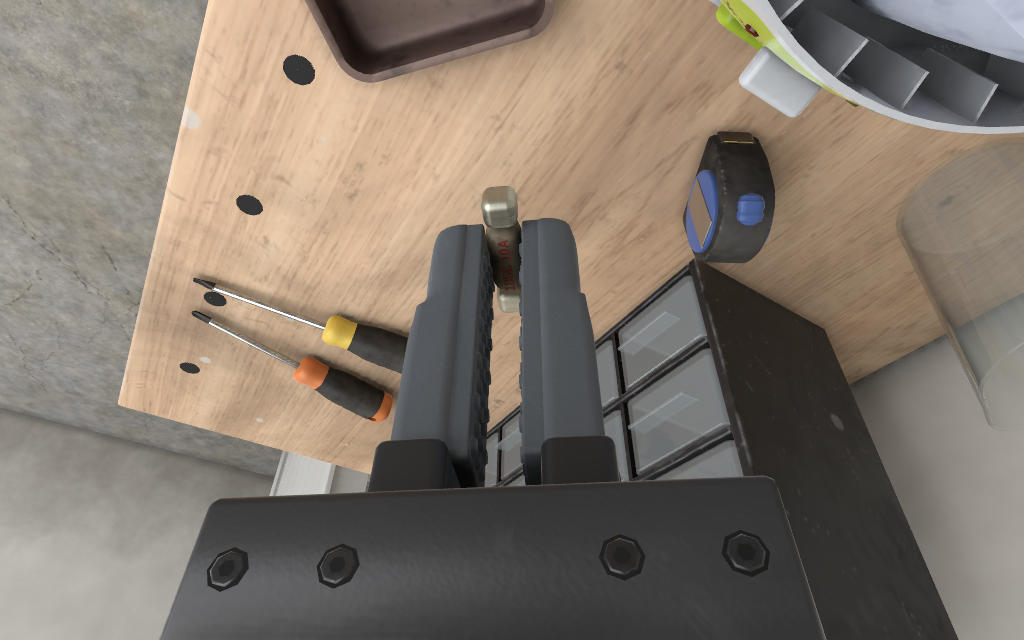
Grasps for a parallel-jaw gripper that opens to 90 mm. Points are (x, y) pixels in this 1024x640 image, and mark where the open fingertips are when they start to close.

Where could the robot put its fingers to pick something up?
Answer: [[287, 374], [317, 343]]

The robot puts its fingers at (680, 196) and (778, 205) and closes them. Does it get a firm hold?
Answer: Yes

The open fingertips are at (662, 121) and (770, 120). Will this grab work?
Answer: No

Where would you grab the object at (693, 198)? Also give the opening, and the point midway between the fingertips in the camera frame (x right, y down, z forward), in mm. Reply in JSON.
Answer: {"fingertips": [[671, 204], [780, 213]], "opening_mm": 72, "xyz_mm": [138, -71, 380]}

